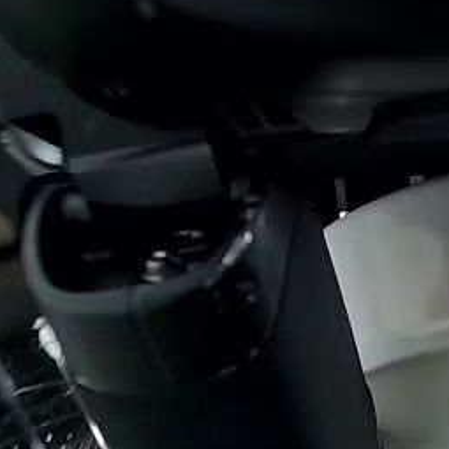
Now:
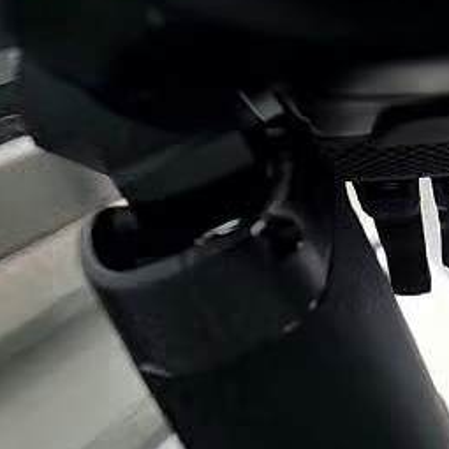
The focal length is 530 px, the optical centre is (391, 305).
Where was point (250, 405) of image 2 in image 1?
on the gripper
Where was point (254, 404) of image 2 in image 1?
on the gripper
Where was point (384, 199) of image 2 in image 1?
moved
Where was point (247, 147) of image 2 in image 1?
on the gripper
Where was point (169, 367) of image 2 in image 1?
on the gripper
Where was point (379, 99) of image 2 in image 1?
on the gripper
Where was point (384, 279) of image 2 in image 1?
on the gripper
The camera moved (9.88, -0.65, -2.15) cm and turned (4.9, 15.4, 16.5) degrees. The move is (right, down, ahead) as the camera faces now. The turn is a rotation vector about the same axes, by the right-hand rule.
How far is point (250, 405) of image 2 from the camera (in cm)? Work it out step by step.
In image 1: it moves with the camera, so can't triangulate
Estimated depth ~ 6.4 cm
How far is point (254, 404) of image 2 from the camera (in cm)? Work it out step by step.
In image 1: it moves with the camera, so can't triangulate
Estimated depth ~ 6.4 cm
